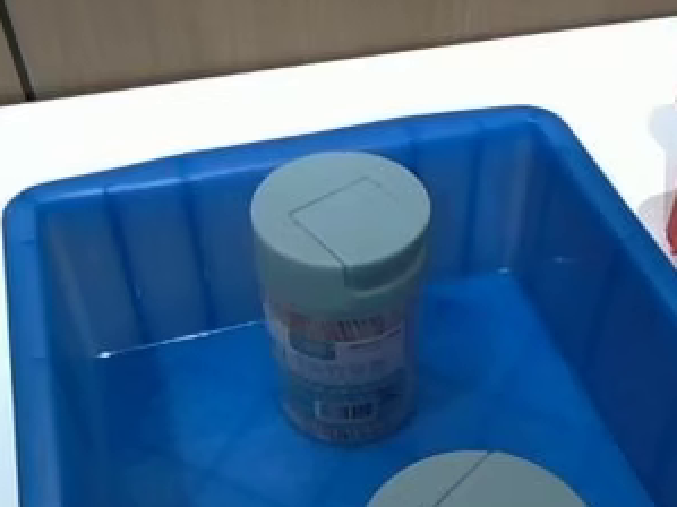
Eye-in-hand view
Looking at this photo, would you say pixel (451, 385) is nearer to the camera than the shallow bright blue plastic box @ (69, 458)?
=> no
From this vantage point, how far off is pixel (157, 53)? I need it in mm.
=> 439 mm
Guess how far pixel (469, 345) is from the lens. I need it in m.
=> 0.310 m
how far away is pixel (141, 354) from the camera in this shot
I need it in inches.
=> 12.1 in
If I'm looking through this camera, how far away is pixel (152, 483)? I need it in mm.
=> 270 mm
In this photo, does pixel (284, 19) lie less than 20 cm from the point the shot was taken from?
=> no
